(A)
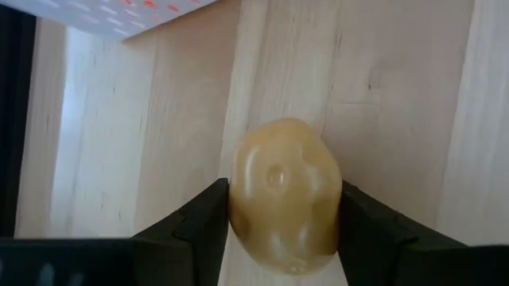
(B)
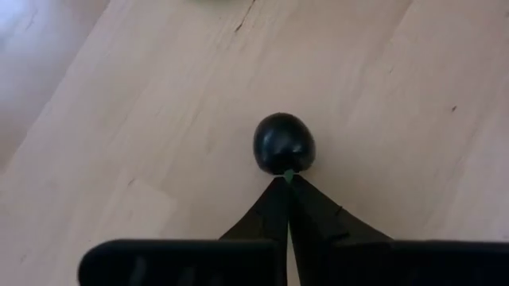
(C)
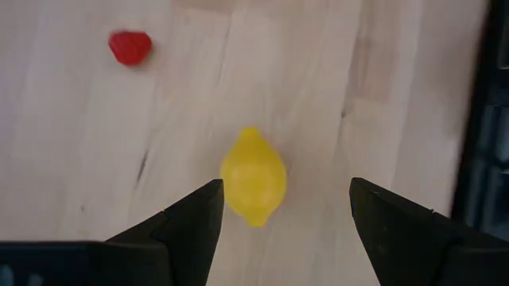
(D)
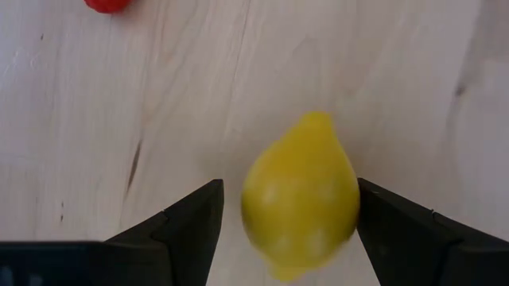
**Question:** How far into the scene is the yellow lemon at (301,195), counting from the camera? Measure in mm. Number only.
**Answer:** 82

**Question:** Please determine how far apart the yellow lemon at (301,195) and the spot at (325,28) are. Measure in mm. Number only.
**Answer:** 75

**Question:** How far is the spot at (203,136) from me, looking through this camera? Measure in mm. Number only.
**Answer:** 123

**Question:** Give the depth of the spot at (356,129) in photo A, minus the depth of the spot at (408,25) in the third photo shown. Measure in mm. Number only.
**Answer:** -90

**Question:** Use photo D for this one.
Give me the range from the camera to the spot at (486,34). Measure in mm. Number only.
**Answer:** 105

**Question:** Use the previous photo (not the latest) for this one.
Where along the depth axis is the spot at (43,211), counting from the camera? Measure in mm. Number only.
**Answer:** 184

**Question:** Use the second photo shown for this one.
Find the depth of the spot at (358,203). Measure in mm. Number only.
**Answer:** 107

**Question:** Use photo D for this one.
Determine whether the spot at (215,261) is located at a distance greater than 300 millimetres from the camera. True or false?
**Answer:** False.

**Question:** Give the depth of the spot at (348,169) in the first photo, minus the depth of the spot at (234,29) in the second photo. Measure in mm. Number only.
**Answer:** -22

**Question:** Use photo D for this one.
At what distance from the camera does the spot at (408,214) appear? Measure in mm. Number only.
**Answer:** 72

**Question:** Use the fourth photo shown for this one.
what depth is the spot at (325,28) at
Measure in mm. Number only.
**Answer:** 112

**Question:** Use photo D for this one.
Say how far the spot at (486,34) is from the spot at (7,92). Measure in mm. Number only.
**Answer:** 227

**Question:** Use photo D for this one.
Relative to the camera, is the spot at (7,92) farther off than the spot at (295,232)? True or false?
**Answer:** True.

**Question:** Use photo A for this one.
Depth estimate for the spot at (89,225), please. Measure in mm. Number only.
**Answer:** 145

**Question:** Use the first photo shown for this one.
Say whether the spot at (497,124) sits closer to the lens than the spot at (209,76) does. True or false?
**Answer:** True.

